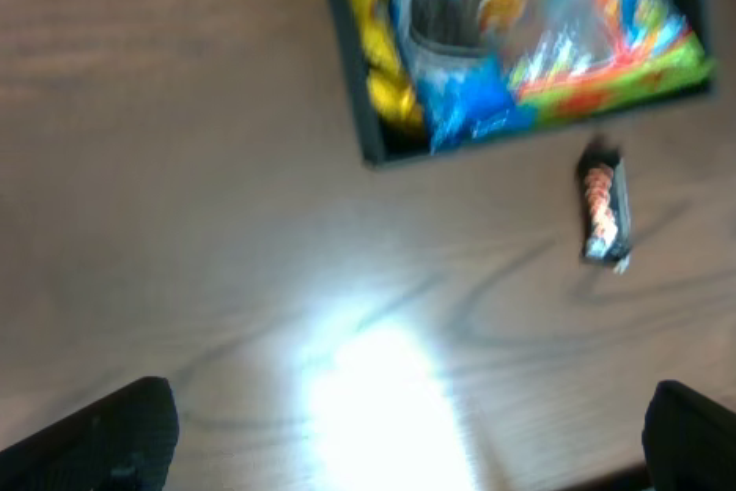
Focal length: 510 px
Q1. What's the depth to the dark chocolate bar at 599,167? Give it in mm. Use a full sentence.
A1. The dark chocolate bar at 599,167 lies at roughly 344 mm from the camera.

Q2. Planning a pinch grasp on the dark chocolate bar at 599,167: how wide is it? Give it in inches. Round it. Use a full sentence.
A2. The real-world width of the dark chocolate bar at 599,167 is close to 1 in.

